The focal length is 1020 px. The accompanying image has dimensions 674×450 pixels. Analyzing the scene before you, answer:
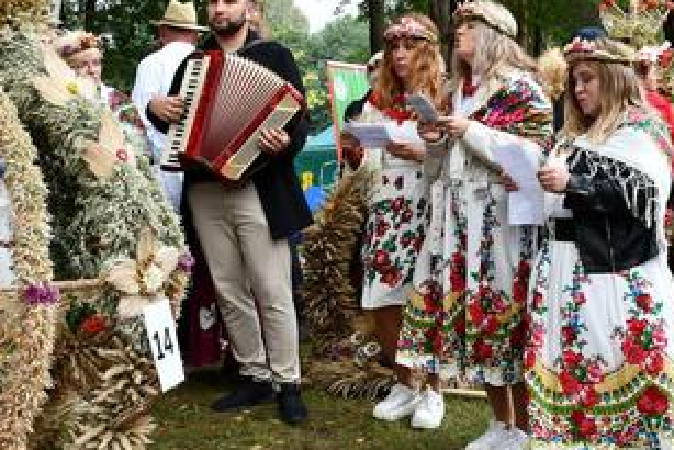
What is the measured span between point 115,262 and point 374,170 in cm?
312

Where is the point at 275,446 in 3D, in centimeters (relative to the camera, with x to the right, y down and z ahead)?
(-30, 112, 519)

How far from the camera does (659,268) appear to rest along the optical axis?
165 inches

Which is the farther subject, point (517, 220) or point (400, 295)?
point (400, 295)

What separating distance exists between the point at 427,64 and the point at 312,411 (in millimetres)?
2047

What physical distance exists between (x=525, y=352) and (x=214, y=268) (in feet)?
6.16

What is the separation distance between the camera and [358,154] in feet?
21.5

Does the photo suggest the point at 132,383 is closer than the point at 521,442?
Yes

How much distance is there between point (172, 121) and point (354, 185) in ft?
5.32

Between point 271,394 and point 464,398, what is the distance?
116cm

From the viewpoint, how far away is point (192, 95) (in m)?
5.11

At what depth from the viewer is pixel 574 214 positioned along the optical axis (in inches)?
167

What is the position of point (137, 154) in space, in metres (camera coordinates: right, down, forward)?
(-0.73, -0.26, 3.82)

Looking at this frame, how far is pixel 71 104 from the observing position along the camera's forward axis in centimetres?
363

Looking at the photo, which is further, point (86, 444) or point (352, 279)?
point (352, 279)

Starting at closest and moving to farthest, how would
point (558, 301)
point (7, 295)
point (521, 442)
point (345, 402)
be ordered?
point (7, 295) < point (558, 301) < point (521, 442) < point (345, 402)

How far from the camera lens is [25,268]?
10.9 feet

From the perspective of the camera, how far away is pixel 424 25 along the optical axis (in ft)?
18.0

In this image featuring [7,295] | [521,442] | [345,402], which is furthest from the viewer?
[345,402]

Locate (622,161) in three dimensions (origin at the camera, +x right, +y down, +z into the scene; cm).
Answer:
(116, -26, 410)

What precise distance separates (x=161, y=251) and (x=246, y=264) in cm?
192

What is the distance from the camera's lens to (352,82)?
29.6ft

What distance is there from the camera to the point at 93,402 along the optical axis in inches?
141
